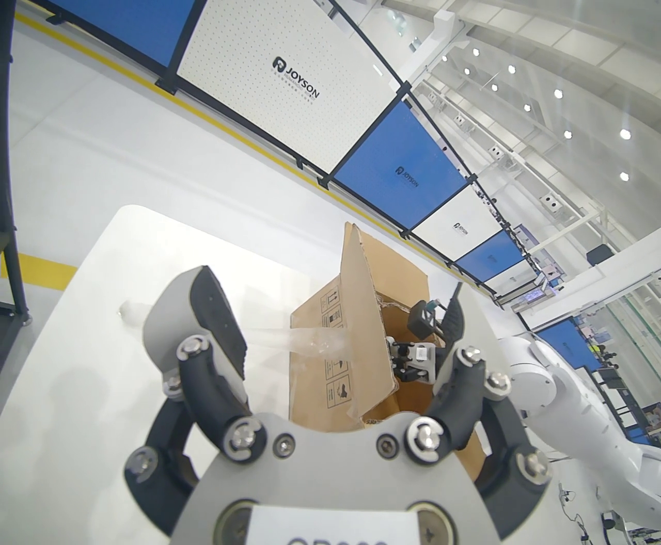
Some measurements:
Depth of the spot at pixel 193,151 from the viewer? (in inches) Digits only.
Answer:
60.0
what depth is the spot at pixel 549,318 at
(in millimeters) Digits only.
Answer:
4834
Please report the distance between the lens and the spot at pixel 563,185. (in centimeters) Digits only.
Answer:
524.6
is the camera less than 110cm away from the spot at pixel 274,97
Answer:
No
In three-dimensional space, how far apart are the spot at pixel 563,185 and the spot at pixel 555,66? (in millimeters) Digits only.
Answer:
2423
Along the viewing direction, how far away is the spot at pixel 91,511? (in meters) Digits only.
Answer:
0.209
